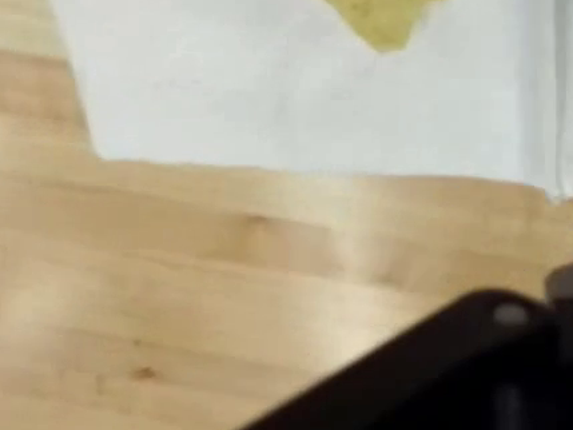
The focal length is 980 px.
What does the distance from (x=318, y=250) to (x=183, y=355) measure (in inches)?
3.52

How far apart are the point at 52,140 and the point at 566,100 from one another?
176mm

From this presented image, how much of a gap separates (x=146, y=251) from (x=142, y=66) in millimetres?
84

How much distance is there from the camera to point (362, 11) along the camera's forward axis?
10.92 inches

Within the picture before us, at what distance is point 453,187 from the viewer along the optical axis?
0.325m

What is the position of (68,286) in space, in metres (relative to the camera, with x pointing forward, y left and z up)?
(0.406, 0.081, -0.027)

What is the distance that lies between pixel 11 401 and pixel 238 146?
0.642 ft

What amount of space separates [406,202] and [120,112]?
99 millimetres

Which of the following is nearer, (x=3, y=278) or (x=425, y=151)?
(x=425, y=151)

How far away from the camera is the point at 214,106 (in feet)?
1.072

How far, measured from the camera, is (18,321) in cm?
42.8

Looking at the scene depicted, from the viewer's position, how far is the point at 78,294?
0.407 metres

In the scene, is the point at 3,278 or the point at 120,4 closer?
the point at 120,4

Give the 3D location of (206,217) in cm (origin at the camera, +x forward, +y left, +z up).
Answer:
(36.2, 2.7, 0.0)

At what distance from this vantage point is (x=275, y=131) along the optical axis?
32.7 centimetres

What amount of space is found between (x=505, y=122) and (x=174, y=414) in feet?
0.723

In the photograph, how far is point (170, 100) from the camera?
330mm

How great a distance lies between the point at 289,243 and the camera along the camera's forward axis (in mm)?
361

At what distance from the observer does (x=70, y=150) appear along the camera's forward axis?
0.357 meters

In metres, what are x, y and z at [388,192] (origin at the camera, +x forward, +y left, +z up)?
(0.334, -0.035, 0.007)
